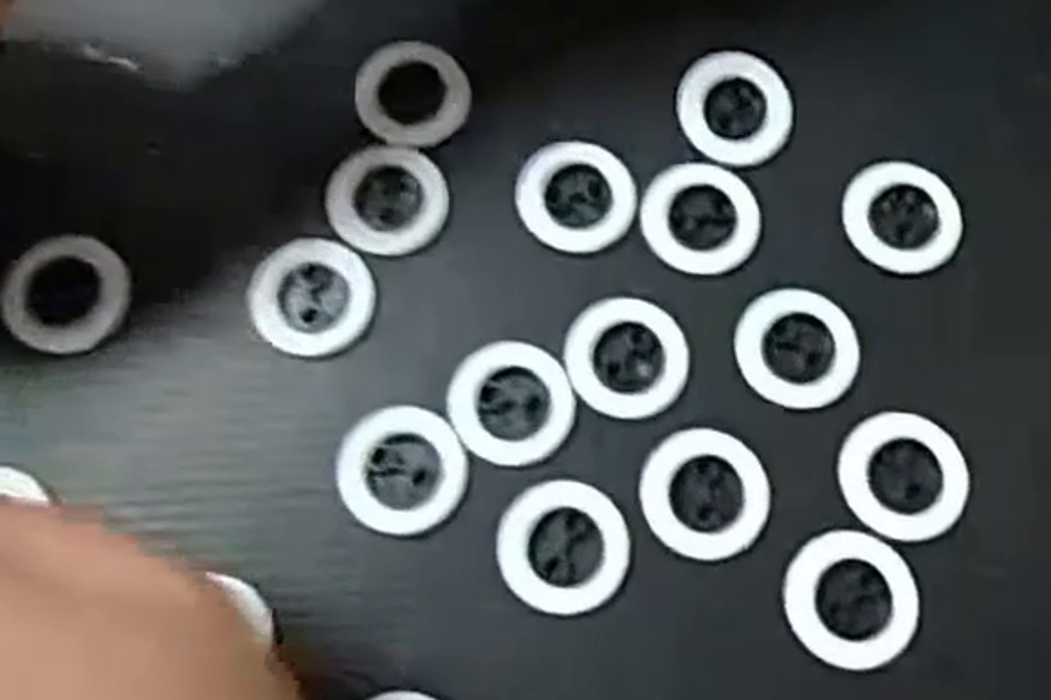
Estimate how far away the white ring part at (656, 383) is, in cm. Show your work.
Edge pixels: (562, 358), (690, 359)
True size ≈ 3.0 cm
Size in the image = √((690 - 562)² + (359 - 358)²) = 128 px
Focal length ≈ 1200 px
Depth = focal length × true size / size in the image = 1200 × 3.0 / 128 = 28.1 cm
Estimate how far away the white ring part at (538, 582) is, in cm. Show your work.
Edge pixels: (562, 480), (562, 616)
True size ≈ 3.0 cm
Size in the image = 616 - 480 = 136 px
Depth = focal length × true size / size in the image = 1200 × 3.0 / 136 = 26.5 cm
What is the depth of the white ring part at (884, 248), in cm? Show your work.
Edge pixels: (840, 218), (963, 218)
True size ≈ 3.0 cm
Size in the image = 963 - 840 = 123 px
Depth = focal length × true size / size in the image = 1200 × 3.0 / 123 = 29.3 cm
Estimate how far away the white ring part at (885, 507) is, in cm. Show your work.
Edge pixels: (837, 477), (970, 477)
True size ≈ 3.0 cm
Size in the image = 970 - 837 = 133 px
Depth = focal length × true size / size in the image = 1200 × 3.0 / 133 = 27.1 cm
